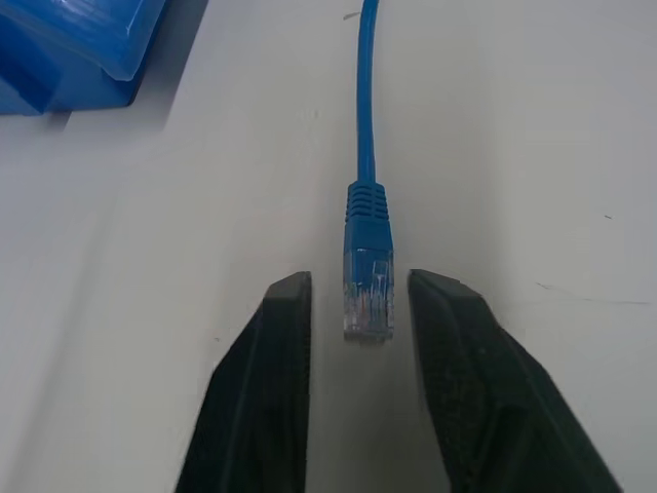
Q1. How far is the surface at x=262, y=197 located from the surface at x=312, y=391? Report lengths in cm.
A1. About 6.1 centimetres.

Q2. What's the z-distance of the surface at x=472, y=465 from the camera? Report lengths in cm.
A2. Maybe 6.4 centimetres.

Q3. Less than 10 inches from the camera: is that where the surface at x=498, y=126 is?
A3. yes

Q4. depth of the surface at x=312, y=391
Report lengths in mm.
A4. Looks like 98 millimetres.

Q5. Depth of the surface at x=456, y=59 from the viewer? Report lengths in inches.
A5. About 5.3 inches.

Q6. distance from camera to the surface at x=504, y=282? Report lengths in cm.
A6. The depth is 10.5 centimetres.

